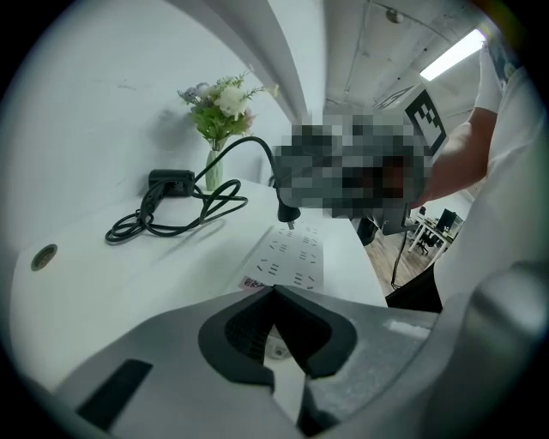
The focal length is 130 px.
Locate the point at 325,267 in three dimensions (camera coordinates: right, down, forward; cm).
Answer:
(8.6, 8.2, 20.2)

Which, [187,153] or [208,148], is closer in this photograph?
[187,153]

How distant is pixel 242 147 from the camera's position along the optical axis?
700 millimetres

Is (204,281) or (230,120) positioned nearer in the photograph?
(204,281)

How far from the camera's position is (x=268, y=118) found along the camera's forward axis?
0.832 meters

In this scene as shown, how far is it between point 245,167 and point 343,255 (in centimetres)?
78.6

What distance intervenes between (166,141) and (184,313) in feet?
1.524

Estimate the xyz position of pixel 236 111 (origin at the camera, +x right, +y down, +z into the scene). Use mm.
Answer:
(-95, -271, 265)

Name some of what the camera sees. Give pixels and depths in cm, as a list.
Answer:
- power strip (287,257): 16.2 cm

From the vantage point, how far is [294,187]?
0.366ft

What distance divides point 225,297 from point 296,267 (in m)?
0.092

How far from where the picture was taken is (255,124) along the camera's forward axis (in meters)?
0.716

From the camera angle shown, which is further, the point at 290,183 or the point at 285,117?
the point at 285,117

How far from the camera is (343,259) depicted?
232 mm

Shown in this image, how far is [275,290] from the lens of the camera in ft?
0.327

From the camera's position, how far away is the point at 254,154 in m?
0.861

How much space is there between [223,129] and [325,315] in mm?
432

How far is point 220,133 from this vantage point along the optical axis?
32.0 centimetres
